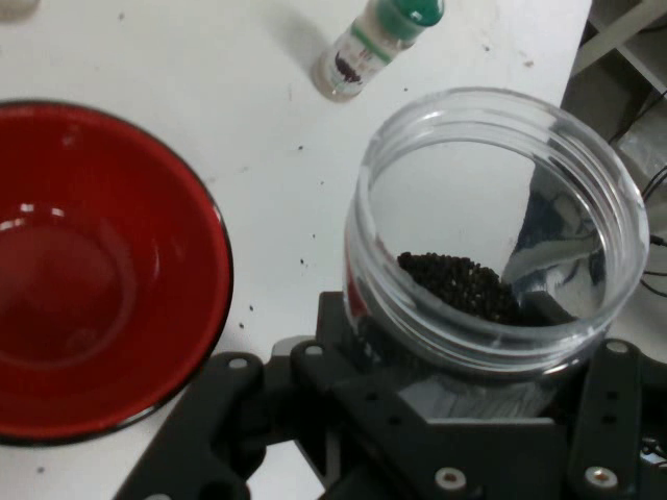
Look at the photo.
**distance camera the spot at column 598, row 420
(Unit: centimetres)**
Approximately 11.4 centimetres

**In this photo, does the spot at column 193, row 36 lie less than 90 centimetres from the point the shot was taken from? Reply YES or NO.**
YES

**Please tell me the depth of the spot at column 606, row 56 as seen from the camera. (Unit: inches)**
Approximately 61.6 inches

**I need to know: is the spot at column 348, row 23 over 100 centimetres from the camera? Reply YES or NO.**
NO

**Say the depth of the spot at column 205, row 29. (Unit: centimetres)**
Approximately 41.5 centimetres

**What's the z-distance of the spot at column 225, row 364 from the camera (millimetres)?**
Approximately 140 millimetres

